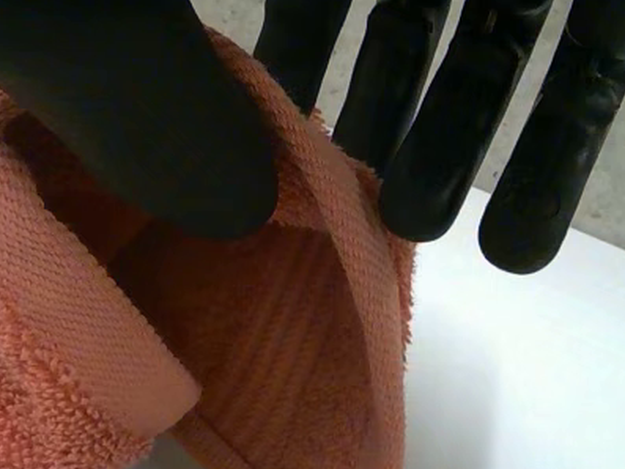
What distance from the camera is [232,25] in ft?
1.96

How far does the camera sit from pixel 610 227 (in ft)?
1.81

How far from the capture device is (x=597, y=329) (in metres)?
0.38

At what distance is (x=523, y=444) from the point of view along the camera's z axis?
248 millimetres

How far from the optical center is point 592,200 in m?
0.55

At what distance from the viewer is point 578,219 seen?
21.90 inches

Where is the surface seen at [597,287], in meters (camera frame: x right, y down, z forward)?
(0.209, 0.039, 0.448)

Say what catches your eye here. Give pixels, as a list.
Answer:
- towel (19,356)

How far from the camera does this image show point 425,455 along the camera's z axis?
22.6 cm

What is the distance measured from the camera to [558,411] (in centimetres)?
27.9
